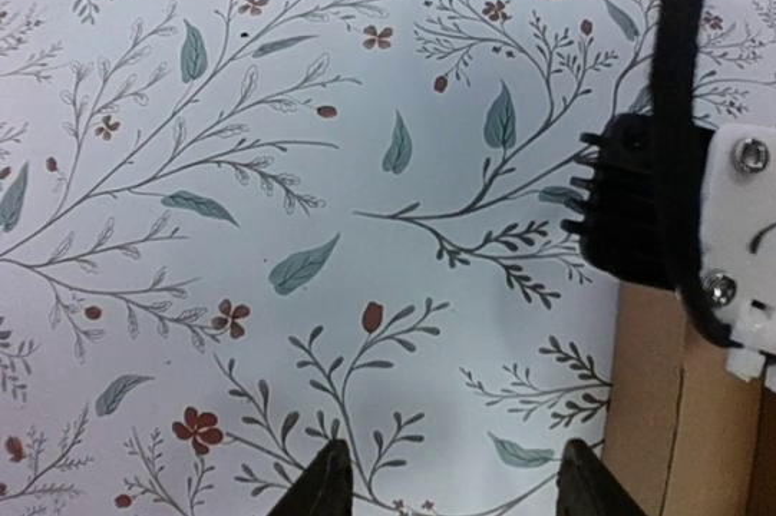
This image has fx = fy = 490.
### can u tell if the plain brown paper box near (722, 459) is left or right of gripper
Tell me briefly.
Hmm, right.

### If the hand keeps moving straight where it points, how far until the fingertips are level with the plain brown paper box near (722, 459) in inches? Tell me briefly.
Approx. 2.2 inches.

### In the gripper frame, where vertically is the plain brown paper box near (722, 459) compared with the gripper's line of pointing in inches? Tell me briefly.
It's 3.7 inches down.

